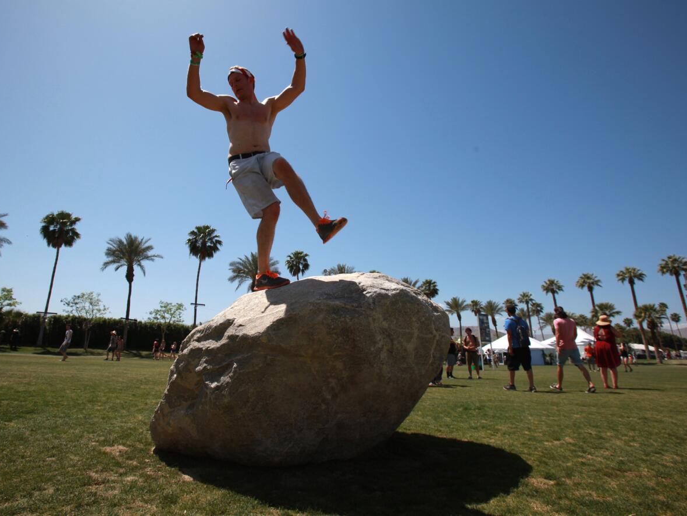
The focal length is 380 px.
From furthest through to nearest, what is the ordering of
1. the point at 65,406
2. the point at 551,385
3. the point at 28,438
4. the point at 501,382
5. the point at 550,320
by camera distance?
1. the point at 550,320
2. the point at 501,382
3. the point at 551,385
4. the point at 65,406
5. the point at 28,438

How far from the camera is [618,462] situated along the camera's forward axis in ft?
11.1

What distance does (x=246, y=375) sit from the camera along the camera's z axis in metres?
2.91

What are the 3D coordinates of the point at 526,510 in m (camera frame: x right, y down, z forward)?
(1.12, 1.56, 2.44)

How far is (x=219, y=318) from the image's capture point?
3.45 m

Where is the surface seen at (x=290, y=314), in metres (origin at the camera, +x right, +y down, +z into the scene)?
(-0.43, 0.45, 3.01)

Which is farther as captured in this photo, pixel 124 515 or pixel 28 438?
pixel 28 438

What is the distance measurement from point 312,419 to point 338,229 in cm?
167

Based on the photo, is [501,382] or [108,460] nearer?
[108,460]

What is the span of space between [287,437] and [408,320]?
4.54ft

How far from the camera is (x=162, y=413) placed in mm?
3329

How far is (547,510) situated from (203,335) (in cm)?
286

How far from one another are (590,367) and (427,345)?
23206mm

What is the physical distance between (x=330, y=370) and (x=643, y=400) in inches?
262

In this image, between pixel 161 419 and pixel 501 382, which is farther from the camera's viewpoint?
pixel 501 382

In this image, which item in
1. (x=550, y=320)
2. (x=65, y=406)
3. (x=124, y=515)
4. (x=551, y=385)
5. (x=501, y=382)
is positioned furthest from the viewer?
(x=550, y=320)

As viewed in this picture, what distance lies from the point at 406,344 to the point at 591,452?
203cm

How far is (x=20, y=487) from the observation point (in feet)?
7.51

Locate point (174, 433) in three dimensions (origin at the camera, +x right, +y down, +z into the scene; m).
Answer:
(-1.48, 1.53, 3.22)

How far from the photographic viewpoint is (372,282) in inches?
135

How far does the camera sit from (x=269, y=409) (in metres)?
2.94

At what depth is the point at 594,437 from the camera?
4.14 meters

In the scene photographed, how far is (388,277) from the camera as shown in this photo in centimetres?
373
